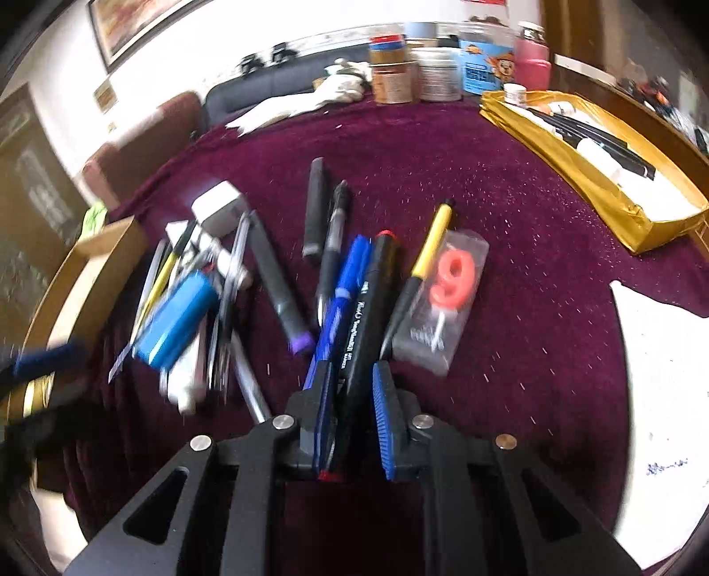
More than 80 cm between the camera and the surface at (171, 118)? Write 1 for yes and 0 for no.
1
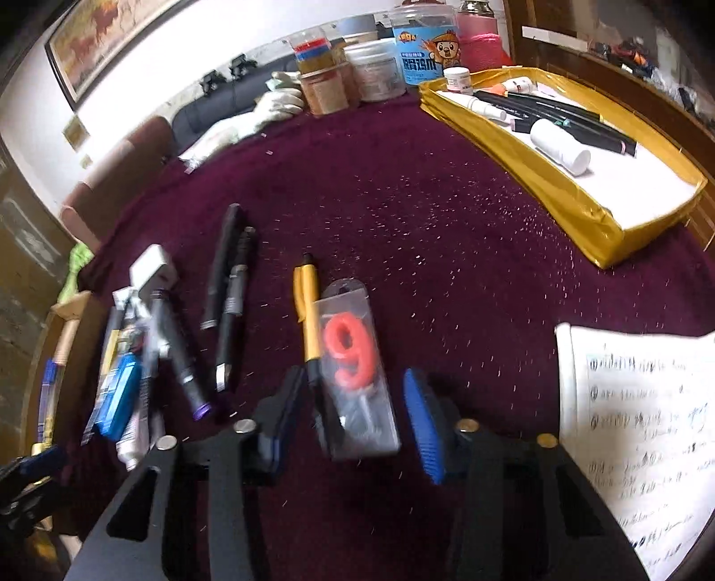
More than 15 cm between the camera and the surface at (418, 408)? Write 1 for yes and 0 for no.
0
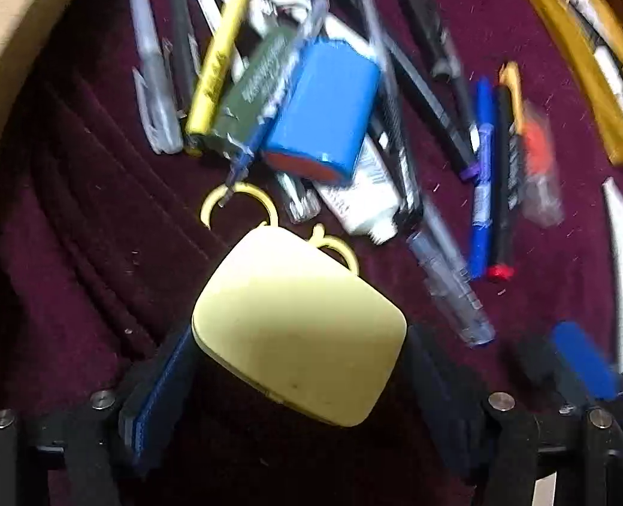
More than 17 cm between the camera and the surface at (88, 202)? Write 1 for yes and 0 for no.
0
